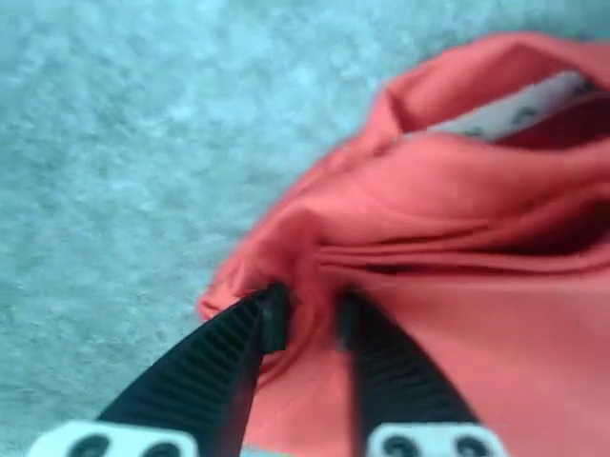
The camera sees the red shirt at (476, 239) at a depth of 10.5 centimeters.
The estimated distance from the red shirt at (476, 239) to the spot at (320, 109) is 4.9 centimeters.
From the camera's viewpoint, the closer of the spot at (41, 166) and the spot at (335, 13) is the spot at (335, 13).
When the spot at (117, 213) and the spot at (232, 66) are compared by camera distance, the farther is the spot at (117, 213).
